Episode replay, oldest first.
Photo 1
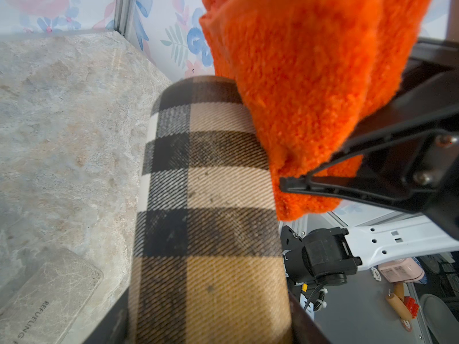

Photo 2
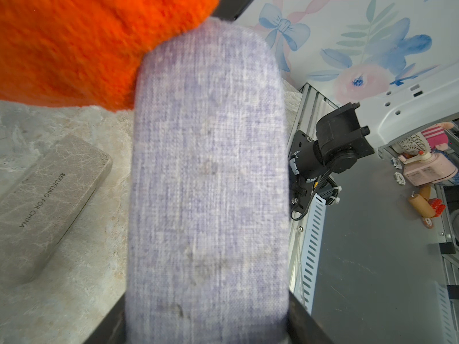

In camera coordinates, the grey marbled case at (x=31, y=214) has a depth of 18.5 centimeters.
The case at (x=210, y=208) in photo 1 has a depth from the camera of 6.8 centimeters.
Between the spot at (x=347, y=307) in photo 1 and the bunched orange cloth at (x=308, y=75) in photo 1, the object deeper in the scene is the spot at (x=347, y=307) in photo 1.
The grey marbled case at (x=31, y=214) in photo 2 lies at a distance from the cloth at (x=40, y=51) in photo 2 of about 22.4 centimeters.
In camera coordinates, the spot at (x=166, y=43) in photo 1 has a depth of 60.9 centimeters.
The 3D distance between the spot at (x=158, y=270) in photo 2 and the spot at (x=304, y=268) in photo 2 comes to 36.7 centimeters.
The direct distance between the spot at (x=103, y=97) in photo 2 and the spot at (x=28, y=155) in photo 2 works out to 28.4 centimeters.
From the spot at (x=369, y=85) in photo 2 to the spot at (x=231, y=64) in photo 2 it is 67.3 centimeters.
